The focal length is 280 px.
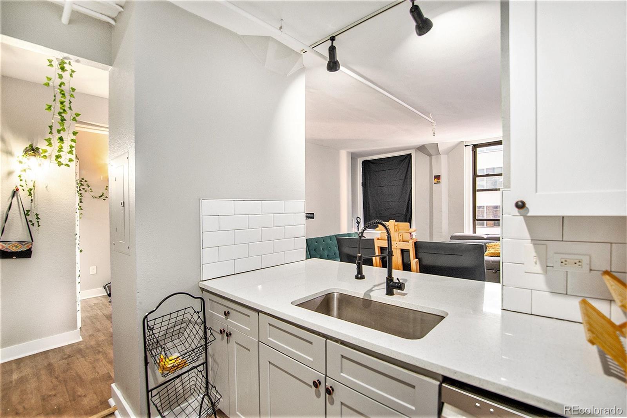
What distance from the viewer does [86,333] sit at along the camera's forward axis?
302cm

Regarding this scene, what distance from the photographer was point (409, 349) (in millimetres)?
912

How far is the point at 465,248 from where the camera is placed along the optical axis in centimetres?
233

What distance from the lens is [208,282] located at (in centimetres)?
180

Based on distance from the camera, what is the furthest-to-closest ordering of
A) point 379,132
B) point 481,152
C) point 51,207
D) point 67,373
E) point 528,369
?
point 481,152 > point 379,132 > point 51,207 > point 67,373 > point 528,369

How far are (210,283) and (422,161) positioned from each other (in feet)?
18.4

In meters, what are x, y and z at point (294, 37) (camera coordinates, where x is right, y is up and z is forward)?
(-0.13, 1.21, 2.00)

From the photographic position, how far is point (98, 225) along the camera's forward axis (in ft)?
14.2

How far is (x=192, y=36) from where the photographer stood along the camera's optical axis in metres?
1.78

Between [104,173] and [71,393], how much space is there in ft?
10.9

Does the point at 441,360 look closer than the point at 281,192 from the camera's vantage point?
Yes

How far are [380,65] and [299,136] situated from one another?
900mm

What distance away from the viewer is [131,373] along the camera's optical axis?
5.54 feet

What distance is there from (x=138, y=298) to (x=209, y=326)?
0.45m

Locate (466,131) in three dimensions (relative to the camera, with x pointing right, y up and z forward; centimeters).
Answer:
(262, 132, 487)

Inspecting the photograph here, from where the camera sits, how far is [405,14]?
175 cm

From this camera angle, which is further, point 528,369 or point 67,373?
point 67,373

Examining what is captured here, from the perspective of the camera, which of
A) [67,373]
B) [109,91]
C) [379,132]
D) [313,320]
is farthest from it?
[379,132]

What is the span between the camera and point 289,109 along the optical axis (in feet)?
7.68

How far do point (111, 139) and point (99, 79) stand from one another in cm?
119

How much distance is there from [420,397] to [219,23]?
2276mm

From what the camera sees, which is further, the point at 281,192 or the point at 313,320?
the point at 281,192

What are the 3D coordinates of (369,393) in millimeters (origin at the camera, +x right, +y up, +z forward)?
(198, -648, 997)
